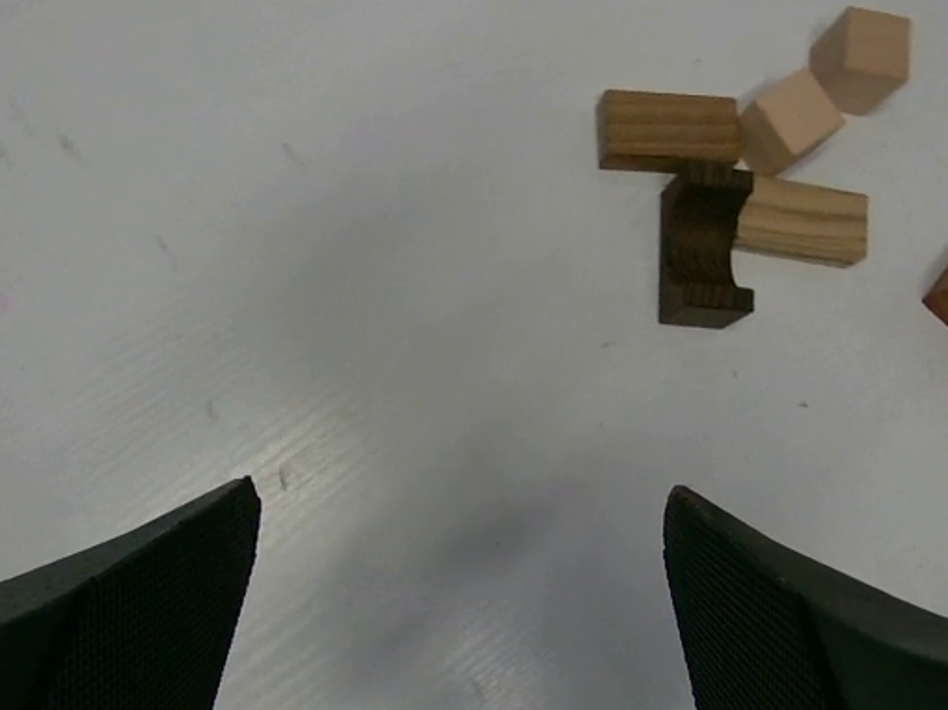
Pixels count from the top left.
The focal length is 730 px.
Please determine whether the tan cube at x=863, y=54 is within 200 mm of the gripper's fingertips in straight-line distance. (Y/N) N
Measured against the tan cube at x=863, y=54, does the brown block at x=650, y=133 sit left or right in the frame? Left
Hey, how would you shift the brown block at x=650, y=133 so it ends up where the light tan block at x=792, y=220 is? Use the camera's left/right, up/down and forward/back. Report lengths in mm. No need to be exact. 61 mm to the right, 36 mm down, 3 mm forward
